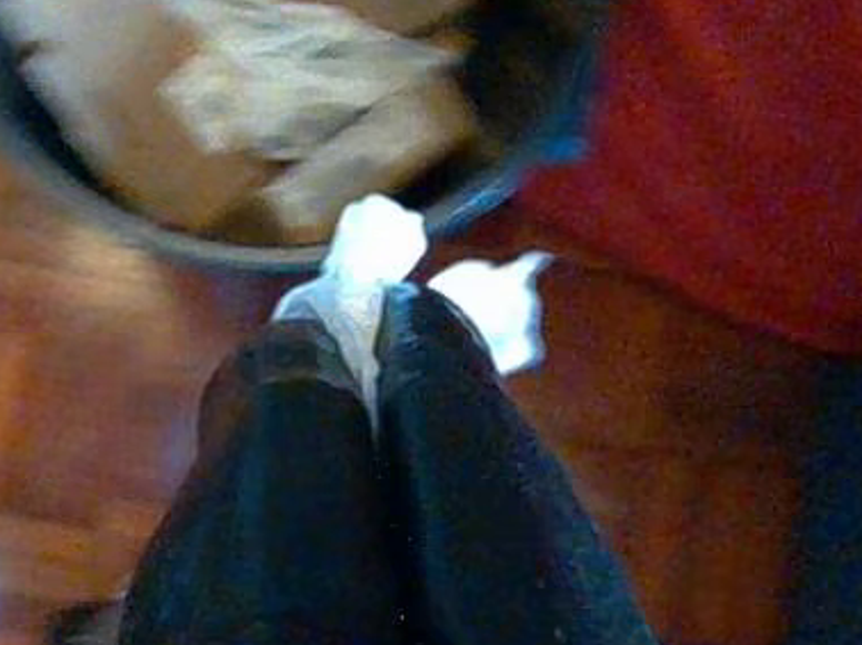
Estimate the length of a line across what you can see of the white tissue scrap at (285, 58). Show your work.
Physical span ≈ 8.7 cm
Edge pixels: (249, 148), (308, 5)
Apparent span = √((308 - 249)² + (148 - 5)²) = 155 px
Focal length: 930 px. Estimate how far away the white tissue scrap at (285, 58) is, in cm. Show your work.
Depth = focal length × physical span / apparent span = 930 × 8.7 / 155 = 52.2 cm
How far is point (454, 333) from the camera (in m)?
0.084
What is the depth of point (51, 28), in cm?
46.0
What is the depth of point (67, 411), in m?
0.636
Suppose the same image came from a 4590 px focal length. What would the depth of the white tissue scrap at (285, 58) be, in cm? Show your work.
Depth = focal length × physical span / apparent span = 4590 × 8.7 / 155 = 257.6 cm
